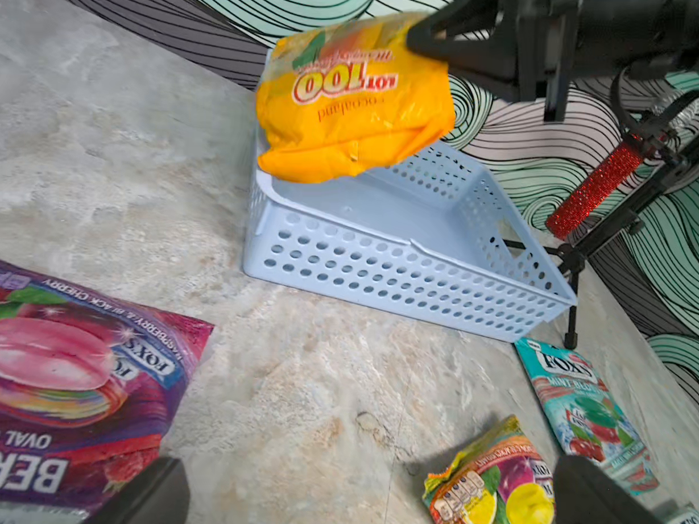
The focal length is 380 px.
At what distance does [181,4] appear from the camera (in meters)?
0.481

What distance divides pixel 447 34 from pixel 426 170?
1.006ft

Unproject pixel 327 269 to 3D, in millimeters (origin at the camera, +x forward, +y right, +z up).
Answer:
(306, -17, -5)

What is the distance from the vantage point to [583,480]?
0.081 m

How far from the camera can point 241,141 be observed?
431 millimetres

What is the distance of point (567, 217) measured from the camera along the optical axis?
57.1 cm

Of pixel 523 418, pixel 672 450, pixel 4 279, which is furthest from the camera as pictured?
pixel 672 450

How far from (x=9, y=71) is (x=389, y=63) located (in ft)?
1.026

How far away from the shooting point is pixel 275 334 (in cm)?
28.7

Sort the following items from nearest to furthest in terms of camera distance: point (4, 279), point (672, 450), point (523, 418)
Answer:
point (4, 279)
point (523, 418)
point (672, 450)

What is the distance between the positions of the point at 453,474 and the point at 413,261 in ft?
0.494

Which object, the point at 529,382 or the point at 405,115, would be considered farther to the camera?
the point at 529,382

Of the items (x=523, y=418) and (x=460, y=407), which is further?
(x=523, y=418)

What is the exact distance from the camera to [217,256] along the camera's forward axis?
0.306m

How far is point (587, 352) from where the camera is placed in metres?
0.529

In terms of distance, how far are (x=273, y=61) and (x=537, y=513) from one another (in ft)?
1.215

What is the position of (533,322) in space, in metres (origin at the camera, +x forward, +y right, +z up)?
(0.409, 0.203, -0.062)

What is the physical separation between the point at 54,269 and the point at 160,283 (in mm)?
57

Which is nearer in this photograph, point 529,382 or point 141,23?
point 529,382

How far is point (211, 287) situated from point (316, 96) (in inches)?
5.84

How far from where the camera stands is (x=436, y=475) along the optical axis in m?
0.252

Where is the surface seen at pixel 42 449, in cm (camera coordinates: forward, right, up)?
(15.5, -11.8, -6.8)

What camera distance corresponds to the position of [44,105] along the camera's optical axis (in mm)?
319
